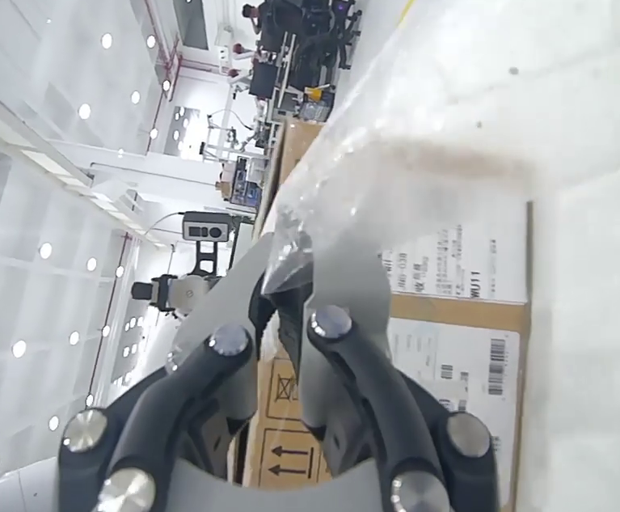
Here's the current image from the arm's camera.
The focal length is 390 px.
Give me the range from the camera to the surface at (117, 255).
Close to 709.0 cm.
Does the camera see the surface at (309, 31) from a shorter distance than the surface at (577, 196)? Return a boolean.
false
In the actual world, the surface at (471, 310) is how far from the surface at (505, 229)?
Approximately 5.4 cm.
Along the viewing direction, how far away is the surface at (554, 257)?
I'd estimate 21.9 cm.
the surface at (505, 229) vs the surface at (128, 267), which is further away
The surface at (128, 267) is the farther one.
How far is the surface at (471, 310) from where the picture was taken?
Somewhere near 23.0 cm.
